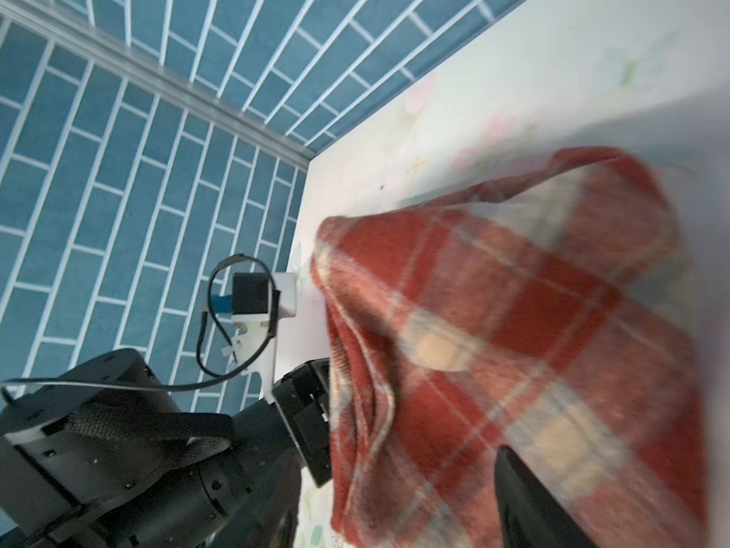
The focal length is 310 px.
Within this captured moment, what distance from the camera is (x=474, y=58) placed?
0.31 metres

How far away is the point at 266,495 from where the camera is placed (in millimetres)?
75

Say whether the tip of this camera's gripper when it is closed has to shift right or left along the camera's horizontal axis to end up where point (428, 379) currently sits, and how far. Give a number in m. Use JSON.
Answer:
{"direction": "right", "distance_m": 0.028}

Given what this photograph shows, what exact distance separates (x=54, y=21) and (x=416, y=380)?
25.90 inches

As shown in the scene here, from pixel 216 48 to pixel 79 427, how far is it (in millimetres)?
495

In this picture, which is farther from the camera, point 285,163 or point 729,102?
point 285,163

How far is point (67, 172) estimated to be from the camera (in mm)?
485

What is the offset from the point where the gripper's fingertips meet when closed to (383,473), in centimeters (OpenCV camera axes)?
(0.3, 4.3, 6.4)

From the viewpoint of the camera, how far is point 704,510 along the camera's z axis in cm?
11.6

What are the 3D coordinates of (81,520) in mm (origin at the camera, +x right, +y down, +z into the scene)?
(-132, 108, 152)

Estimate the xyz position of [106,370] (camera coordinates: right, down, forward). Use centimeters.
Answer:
(-12.1, 4.3, 15.6)

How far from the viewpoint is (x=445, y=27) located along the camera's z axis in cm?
35.7

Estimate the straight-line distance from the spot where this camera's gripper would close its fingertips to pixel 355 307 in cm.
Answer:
8.1

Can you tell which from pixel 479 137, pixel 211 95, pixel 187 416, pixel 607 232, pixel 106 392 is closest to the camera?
pixel 607 232

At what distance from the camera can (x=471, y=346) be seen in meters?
0.14

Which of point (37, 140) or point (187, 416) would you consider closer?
point (187, 416)

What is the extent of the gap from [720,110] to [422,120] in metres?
0.26

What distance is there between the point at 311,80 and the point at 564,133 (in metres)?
0.39

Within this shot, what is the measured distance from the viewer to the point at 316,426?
0.624 feet

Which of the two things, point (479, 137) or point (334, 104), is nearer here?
point (479, 137)

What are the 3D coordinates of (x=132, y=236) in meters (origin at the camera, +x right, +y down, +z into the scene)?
(-0.361, -0.053, 0.521)

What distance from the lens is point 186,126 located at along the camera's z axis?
0.57 metres

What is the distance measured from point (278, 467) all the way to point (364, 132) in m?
0.46

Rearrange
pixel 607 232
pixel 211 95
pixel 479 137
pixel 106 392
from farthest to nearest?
pixel 211 95
pixel 479 137
pixel 106 392
pixel 607 232

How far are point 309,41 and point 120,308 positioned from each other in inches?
18.06

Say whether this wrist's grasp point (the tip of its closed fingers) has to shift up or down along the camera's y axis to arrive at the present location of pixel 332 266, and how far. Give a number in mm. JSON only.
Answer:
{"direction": "up", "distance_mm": 57}

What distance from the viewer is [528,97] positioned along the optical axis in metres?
0.25
